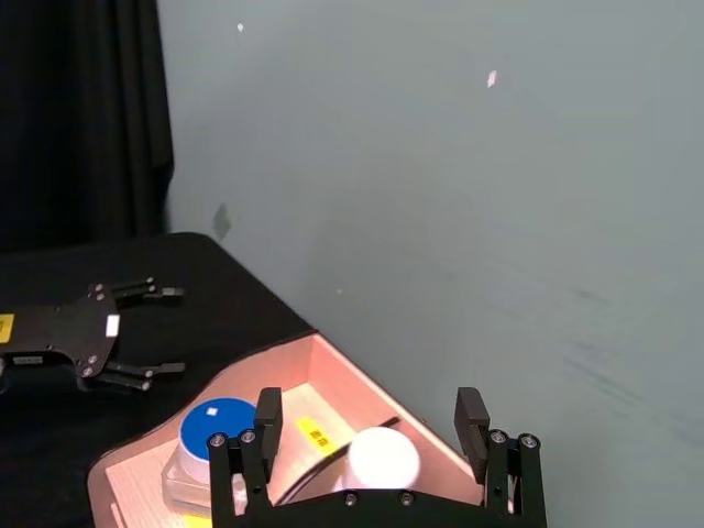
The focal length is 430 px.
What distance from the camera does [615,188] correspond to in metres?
0.307

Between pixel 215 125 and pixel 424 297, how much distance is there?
505mm

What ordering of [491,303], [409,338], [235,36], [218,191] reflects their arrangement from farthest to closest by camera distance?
[218,191], [235,36], [409,338], [491,303]

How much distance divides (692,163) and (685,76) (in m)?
0.054

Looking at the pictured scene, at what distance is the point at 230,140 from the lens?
2.363ft

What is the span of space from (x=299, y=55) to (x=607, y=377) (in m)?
0.487

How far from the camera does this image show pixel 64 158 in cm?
83.8

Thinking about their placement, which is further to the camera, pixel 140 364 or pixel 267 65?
pixel 267 65

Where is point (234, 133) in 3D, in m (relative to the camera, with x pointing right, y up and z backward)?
(-0.187, 0.214, -0.706)

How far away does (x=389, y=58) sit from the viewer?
17.25 inches

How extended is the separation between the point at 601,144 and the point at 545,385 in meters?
0.206

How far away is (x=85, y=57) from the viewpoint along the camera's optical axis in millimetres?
800

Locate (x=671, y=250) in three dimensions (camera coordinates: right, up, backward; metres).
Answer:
(0.217, 0.009, -0.289)

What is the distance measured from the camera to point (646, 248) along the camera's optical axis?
300mm

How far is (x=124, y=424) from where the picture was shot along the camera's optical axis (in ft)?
1.411

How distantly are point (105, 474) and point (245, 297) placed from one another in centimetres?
38.9

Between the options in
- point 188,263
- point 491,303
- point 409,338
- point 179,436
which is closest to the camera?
point 179,436

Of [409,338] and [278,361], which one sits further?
[409,338]

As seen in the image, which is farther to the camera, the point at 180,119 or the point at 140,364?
the point at 180,119

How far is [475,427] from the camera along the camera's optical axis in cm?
14.7

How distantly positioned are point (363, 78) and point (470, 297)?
260 millimetres

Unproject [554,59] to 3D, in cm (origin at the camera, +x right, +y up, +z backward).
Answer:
(15.4, 15.3, -32.1)

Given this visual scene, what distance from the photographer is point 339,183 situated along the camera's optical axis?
535 millimetres
